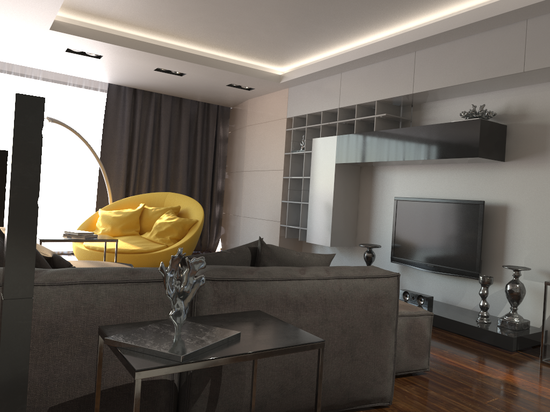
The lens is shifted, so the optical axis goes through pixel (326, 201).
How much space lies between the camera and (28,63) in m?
5.87

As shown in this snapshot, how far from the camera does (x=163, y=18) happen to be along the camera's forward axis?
15.0ft

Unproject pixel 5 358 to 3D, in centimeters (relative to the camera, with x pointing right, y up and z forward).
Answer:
(-91, -44, 133)

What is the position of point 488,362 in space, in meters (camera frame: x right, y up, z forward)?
(1.09, -1.09, 3.19)

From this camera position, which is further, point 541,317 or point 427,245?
point 427,245

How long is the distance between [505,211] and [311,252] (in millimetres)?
2938

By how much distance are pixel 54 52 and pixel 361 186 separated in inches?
150

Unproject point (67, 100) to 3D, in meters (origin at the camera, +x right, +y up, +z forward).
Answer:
(-3.71, 1.45, 6.78)

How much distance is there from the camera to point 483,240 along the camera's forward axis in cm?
425

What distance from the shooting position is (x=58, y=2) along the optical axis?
12.6 feet

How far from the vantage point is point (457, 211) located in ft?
14.2

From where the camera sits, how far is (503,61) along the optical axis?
3743 mm

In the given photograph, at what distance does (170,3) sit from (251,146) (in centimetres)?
306

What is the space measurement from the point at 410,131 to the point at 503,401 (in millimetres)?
2635

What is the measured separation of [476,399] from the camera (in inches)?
101

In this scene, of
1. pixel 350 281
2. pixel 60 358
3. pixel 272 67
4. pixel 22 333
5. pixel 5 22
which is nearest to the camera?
pixel 22 333

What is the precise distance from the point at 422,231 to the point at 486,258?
690mm

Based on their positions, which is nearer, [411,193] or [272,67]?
[411,193]

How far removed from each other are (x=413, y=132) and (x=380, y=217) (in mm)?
1226

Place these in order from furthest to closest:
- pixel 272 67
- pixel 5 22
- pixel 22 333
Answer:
pixel 272 67, pixel 5 22, pixel 22 333

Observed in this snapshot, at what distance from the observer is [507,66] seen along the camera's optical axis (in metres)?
3.71

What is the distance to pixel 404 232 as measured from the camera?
484 cm

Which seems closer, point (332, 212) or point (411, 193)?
point (411, 193)
